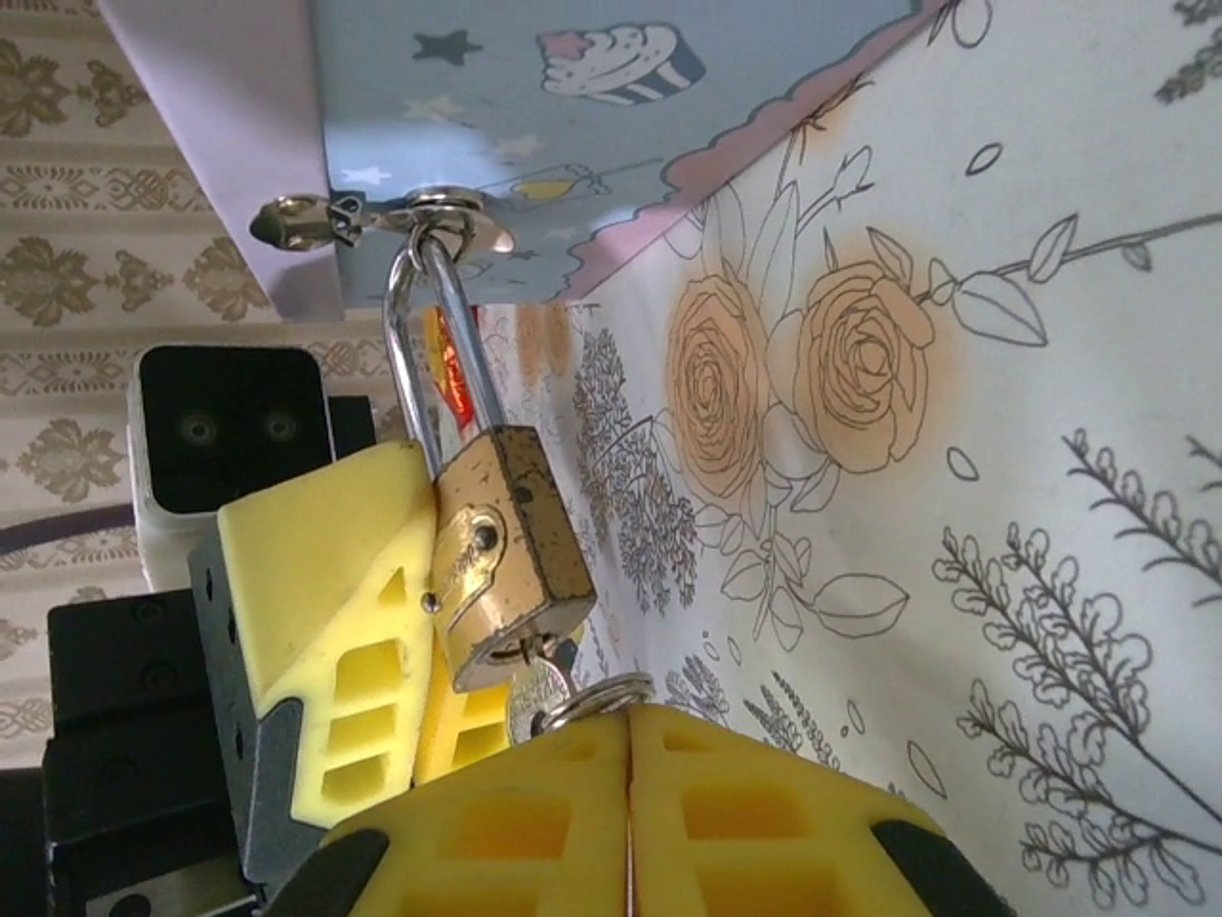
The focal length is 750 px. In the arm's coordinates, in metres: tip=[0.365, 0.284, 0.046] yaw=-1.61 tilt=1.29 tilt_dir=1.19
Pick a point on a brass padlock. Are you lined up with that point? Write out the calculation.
Brass padlock: at (503, 554)
Spot straight below the gripper: (839, 705)
Error right in the image: about -0.006 m
Error up in the image: about 0.024 m
Image right, in the arm's axes = (cos(yaw), sin(yaw)) = (cos(-1.61), sin(-1.61)) = (-0.039, -0.999)
Image up, in the arm's axes = (-sin(yaw), cos(yaw)) = (0.999, -0.039)
Move = error right * image right + error up * image up = -0.006 * (-0.039, -0.999) + 0.024 * (0.999, -0.039) = (0.024, 0.005) m
New position = tip + move = (0.365, 0.284) + (0.024, 0.005) = (0.389, 0.289) m
Length of the move = sqrt(0.024^2 + 0.005^2) = 0.025 m
Lined up (within 0.02 m)? 0.025 >= 0.02, so no
